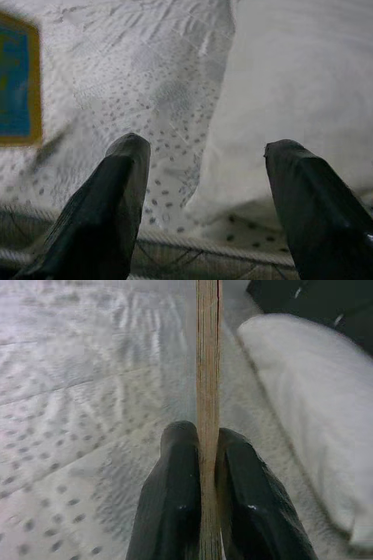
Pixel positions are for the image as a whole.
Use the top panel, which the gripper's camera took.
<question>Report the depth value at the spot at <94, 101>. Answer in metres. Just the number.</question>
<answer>0.398</answer>
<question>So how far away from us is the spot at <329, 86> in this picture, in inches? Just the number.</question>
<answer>8.3</answer>
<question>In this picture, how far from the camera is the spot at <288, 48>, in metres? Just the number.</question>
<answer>0.260</answer>
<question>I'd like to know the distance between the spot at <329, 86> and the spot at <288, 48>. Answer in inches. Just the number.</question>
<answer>2.8</answer>
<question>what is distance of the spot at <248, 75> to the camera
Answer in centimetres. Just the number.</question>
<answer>27.1</answer>
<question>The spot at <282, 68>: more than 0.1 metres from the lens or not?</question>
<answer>Yes</answer>
